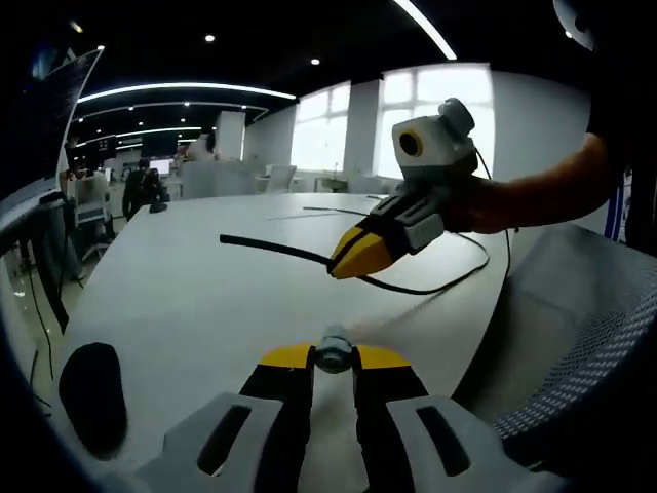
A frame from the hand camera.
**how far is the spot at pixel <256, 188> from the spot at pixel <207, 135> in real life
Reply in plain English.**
The spot at pixel <207, 135> and the spot at pixel <256, 188> are 2.1 meters apart.

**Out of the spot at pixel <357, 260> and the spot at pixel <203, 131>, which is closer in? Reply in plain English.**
Measured from the camera, the closer of the spot at pixel <357, 260> and the spot at pixel <203, 131> is the spot at pixel <357, 260>.

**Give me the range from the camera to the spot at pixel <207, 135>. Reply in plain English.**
Seen from the camera, the spot at pixel <207, 135> lies at a depth of 2.3 meters.

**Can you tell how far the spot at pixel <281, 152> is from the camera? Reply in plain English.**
Along the camera's viewing axis, the spot at pixel <281, 152> is 5.0 meters out.

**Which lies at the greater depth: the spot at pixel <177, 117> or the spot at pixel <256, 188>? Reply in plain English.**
Of the spot at pixel <177, 117> and the spot at pixel <256, 188>, the more distant from the viewpoint is the spot at pixel <177, 117>.

